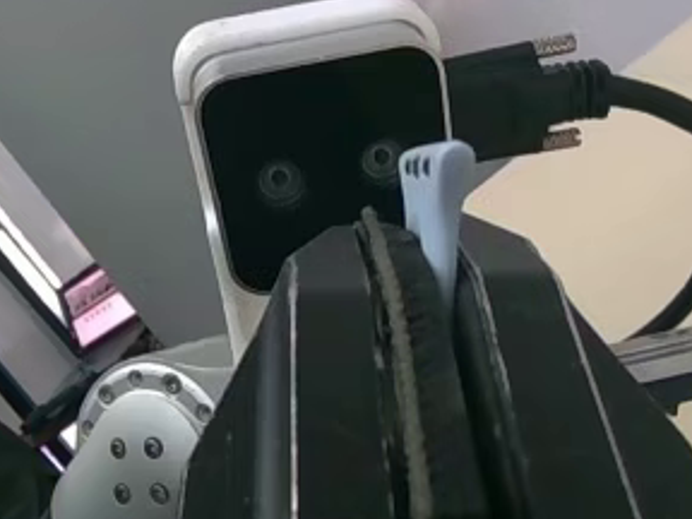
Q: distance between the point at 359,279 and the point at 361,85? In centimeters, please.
roughly 8.3 cm
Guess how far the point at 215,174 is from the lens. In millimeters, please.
roughly 155 mm
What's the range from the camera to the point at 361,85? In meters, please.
roughly 0.154 m
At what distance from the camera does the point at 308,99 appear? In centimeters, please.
roughly 15.4 cm
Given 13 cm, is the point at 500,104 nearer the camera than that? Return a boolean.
false
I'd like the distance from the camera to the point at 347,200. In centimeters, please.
roughly 15.8 cm
